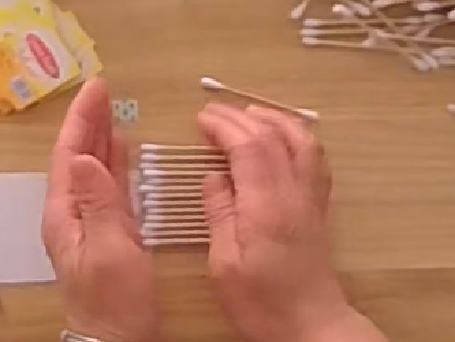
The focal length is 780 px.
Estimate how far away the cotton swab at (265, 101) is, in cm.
44.9
